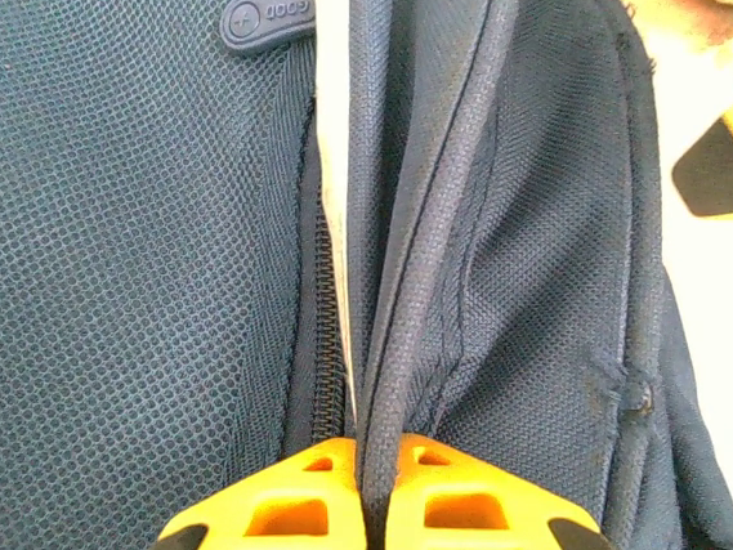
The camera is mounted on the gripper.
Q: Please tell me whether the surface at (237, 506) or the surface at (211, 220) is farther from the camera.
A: surface at (211, 220)
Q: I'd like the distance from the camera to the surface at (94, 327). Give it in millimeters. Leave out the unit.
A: 119
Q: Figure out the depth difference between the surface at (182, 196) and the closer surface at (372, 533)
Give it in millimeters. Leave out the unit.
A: 59
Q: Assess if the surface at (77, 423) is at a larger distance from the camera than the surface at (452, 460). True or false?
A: True.
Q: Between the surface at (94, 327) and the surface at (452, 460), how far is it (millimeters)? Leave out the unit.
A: 90
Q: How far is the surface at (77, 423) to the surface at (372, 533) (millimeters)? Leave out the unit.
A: 79
